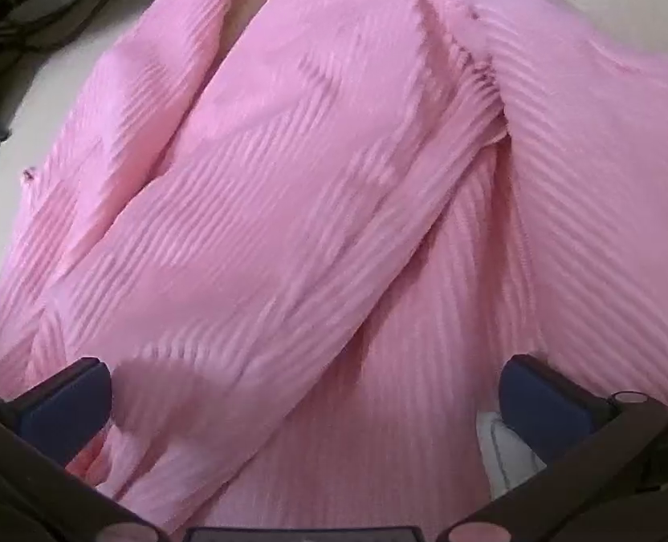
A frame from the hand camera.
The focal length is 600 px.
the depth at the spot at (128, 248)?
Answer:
17.2 centimetres.
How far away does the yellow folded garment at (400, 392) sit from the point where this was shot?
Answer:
I can't spot any yellow folded garment.
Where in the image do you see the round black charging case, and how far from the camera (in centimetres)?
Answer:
The camera can't see the round black charging case from here.
